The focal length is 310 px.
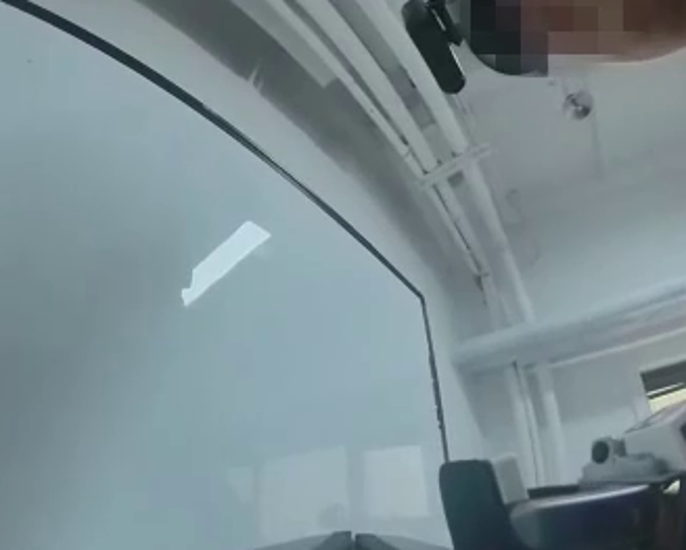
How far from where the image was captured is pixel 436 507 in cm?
45.9

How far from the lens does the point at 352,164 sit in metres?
1.744

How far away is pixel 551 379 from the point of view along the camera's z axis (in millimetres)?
1727

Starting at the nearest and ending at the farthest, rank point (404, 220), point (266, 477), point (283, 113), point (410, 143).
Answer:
point (266, 477) → point (283, 113) → point (410, 143) → point (404, 220)

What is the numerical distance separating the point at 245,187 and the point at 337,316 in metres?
0.216

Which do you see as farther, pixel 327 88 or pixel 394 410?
pixel 327 88

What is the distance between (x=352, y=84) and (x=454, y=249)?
5.448ft

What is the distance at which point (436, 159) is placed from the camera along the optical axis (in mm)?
1685

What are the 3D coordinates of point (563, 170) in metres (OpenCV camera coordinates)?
(1.695, -0.926, 2.274)

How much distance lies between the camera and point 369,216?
163.4 centimetres

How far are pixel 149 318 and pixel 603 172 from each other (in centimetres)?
314.2

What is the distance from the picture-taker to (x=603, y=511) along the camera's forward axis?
10.3 centimetres

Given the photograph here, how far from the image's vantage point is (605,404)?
5.049 feet

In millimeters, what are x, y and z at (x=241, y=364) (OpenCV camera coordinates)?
(-100, 83, 290)

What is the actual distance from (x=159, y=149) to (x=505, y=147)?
244.1 cm

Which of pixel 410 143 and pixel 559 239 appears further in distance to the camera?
pixel 559 239

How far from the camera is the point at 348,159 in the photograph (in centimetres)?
171.3

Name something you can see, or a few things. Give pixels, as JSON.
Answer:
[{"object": "board", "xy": [17, 390]}]
